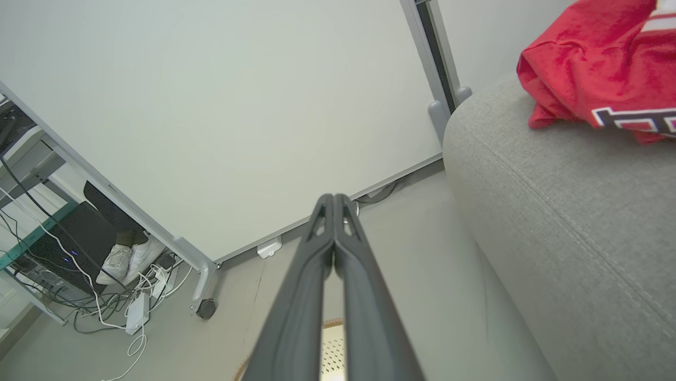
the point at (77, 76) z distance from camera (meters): 0.613
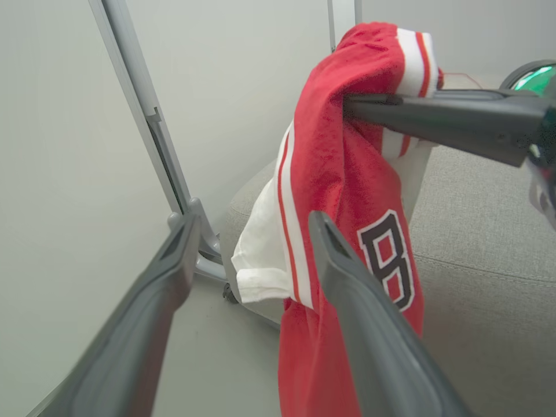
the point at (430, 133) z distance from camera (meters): 0.123
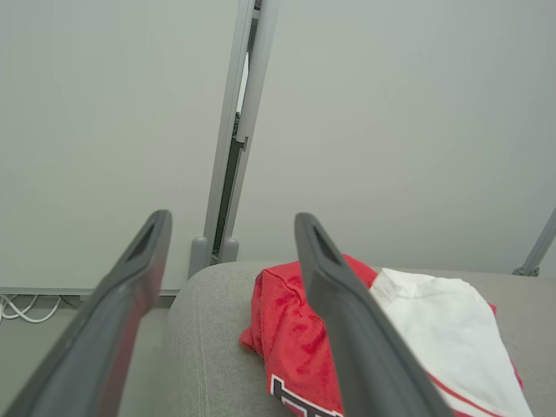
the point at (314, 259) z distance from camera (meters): 0.088
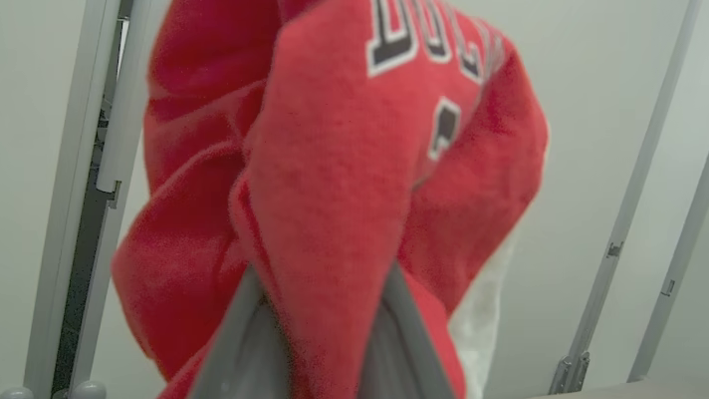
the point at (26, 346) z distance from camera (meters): 0.541
